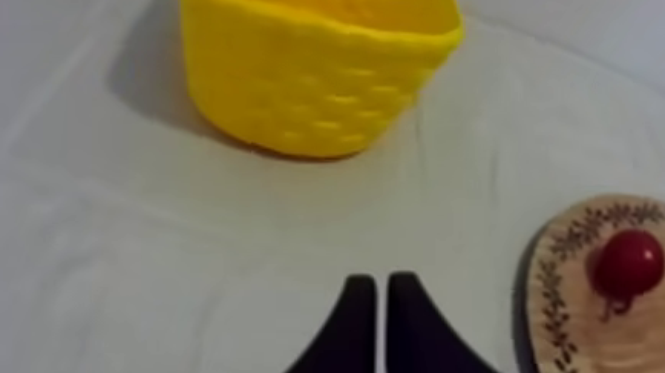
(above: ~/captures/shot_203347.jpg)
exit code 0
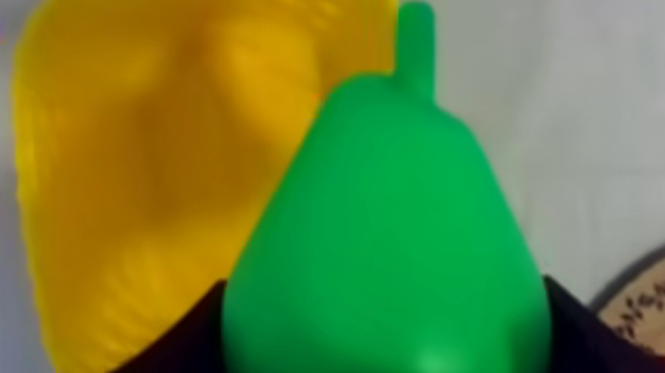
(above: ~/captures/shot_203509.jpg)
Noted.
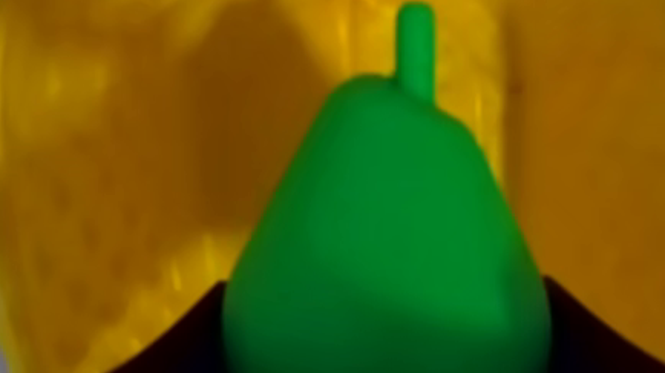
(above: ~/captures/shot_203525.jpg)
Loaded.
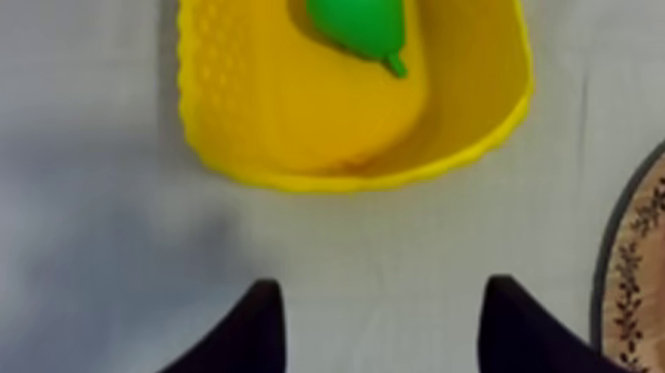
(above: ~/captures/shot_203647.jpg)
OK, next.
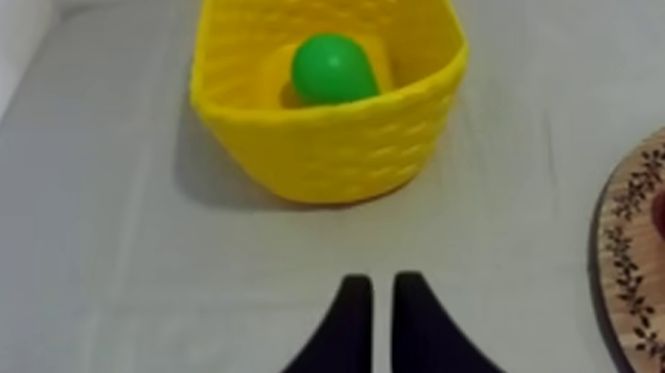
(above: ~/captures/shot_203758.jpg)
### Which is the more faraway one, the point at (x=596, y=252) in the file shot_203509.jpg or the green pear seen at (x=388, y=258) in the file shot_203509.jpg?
point at (x=596, y=252) in the file shot_203509.jpg

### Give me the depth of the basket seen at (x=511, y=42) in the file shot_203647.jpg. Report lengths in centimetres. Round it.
32

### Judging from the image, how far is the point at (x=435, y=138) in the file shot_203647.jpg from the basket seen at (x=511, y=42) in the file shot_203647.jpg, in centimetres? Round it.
10

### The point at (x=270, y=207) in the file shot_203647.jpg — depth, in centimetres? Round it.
43

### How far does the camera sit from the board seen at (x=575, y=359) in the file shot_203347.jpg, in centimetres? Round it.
34

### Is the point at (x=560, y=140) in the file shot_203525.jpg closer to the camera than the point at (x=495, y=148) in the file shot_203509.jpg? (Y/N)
Y

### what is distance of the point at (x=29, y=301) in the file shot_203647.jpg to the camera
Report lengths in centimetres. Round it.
42

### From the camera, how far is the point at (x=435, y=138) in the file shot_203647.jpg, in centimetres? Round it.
40

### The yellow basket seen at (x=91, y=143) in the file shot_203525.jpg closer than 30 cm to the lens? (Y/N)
Y

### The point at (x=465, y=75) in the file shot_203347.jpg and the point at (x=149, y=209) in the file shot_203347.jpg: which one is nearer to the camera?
point at (x=149, y=209) in the file shot_203347.jpg

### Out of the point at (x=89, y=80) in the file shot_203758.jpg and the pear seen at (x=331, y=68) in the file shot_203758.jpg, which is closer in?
pear seen at (x=331, y=68) in the file shot_203758.jpg

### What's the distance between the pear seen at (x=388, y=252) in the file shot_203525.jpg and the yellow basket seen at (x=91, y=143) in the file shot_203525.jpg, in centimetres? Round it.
10

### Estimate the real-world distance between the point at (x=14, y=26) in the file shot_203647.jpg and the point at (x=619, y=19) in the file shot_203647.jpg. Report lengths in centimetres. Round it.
51

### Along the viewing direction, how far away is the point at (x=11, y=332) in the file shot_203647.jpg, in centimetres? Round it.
42

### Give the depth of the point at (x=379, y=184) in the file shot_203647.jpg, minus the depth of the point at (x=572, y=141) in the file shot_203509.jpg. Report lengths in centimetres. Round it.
-7

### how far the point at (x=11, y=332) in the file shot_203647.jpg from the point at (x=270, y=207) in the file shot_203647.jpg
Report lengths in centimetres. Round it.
24

